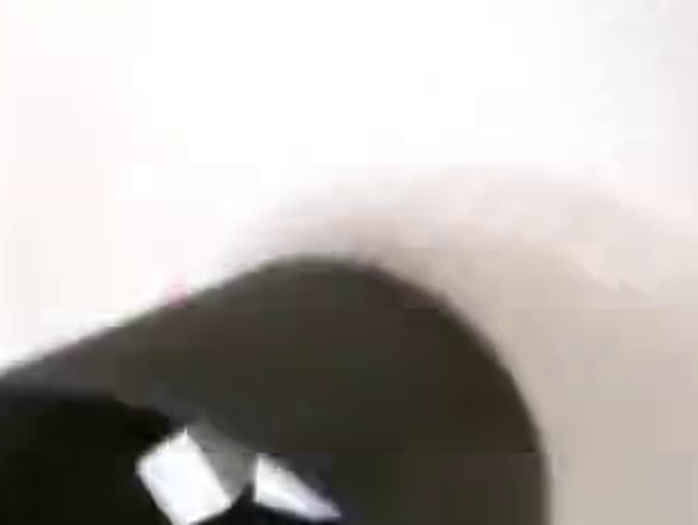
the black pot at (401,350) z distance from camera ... 17 centimeters
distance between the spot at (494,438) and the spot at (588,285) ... 5 centimeters
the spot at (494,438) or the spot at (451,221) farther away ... The spot at (451,221)
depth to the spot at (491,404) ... 18 centimeters
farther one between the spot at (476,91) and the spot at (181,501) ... The spot at (181,501)
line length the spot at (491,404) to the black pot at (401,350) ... 3 centimeters
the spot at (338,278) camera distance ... 19 centimeters
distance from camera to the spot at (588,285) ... 20 centimeters
